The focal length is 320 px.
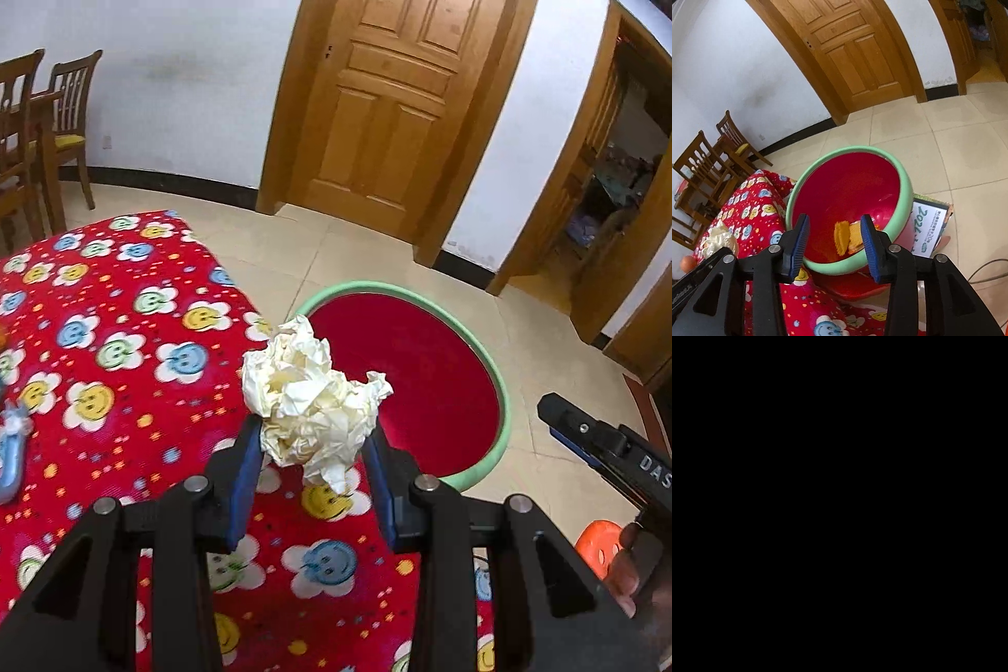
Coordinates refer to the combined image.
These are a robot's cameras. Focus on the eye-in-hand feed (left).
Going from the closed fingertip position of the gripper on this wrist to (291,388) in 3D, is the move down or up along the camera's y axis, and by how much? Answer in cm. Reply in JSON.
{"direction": "up", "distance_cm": 2.1}

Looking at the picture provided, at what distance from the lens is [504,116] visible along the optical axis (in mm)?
1018

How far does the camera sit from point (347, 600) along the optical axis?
0.122m

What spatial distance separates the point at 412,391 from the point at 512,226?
137.8cm

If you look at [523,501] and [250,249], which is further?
[250,249]

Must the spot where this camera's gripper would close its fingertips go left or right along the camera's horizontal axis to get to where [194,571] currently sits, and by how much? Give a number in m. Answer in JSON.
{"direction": "left", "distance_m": 0.018}

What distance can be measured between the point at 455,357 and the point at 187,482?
14.18 inches

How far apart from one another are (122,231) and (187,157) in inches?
59.65

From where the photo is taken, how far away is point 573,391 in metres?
1.267

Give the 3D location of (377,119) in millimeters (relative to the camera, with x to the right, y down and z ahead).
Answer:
(225, -1098, 1339)

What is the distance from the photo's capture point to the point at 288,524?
0.482ft

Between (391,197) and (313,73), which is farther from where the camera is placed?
(391,197)

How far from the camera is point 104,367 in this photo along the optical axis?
17.7 cm

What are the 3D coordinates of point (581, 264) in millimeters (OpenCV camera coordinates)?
(2483, -721, 2443)

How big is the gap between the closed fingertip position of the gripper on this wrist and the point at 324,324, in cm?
22.6

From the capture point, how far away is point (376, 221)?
171.5 centimetres

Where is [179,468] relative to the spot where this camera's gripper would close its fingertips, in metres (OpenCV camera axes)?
(-0.078, 0.037, 0.021)

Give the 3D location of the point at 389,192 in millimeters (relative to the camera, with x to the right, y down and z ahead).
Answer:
(297, -781, 1604)

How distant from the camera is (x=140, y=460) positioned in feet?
0.477

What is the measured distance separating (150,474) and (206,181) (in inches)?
68.44

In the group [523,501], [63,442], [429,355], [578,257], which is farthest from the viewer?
[578,257]

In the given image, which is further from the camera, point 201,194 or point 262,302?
point 201,194

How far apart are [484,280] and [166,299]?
169.6cm

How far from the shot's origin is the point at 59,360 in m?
0.166

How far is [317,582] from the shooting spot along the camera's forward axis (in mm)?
127

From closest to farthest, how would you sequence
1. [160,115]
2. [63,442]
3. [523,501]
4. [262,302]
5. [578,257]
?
[523,501] → [63,442] → [262,302] → [160,115] → [578,257]

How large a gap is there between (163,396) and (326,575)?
14.4 centimetres
